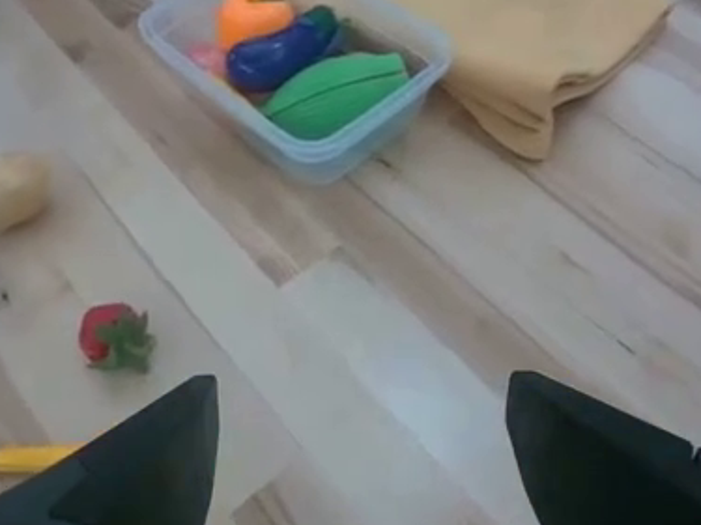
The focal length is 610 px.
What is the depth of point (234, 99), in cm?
33.5
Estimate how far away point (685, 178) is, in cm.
35.0
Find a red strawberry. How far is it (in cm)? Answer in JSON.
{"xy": [114, 340], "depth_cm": 29.5}
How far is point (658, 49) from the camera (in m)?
0.405
